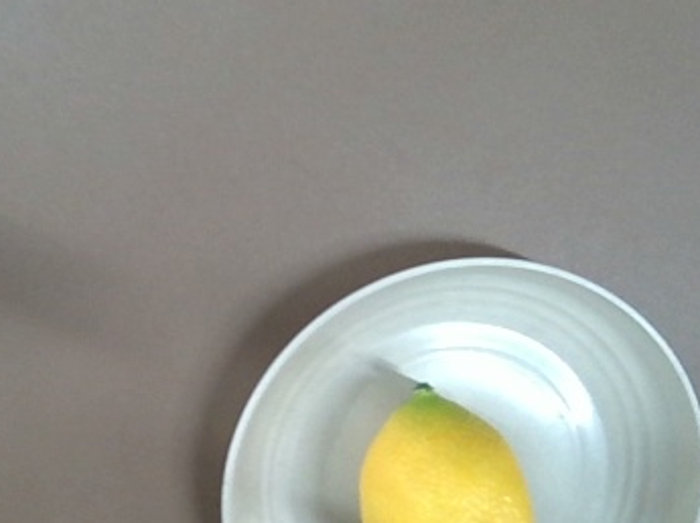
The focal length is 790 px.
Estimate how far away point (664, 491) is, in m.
0.330
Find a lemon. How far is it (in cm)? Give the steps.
Location: (447, 507)
Opposite edges: (360, 502), (530, 502)
Size in the image = 530 − 360 = 170 px
Physical size ≈ 6.1 cm
Distance = focal length × physical size / size in the image = 790 × 6.1 / 170 = 28.3 cm
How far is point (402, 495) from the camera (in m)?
0.283
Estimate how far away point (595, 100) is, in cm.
31.1
